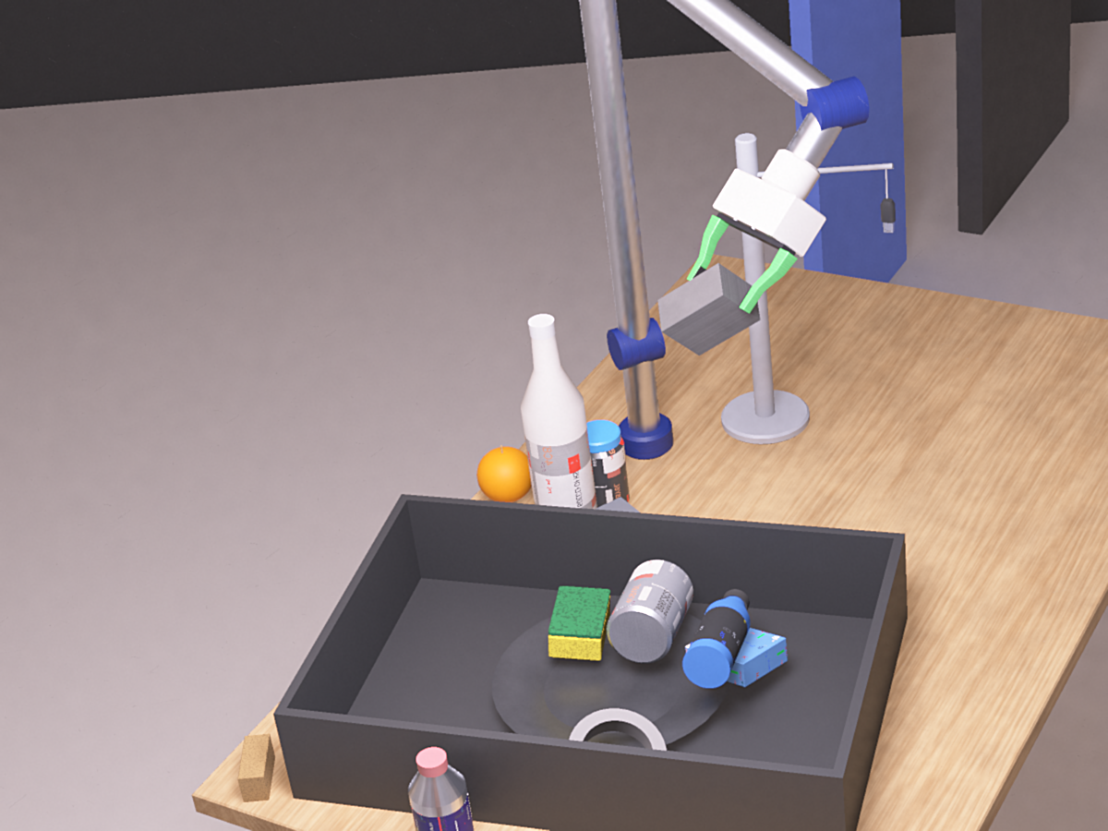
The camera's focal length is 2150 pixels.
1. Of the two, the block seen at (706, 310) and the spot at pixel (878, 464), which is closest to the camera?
block seen at (706, 310)
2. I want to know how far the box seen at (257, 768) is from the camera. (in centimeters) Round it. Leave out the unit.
231
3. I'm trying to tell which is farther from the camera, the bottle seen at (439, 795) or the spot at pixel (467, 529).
spot at pixel (467, 529)
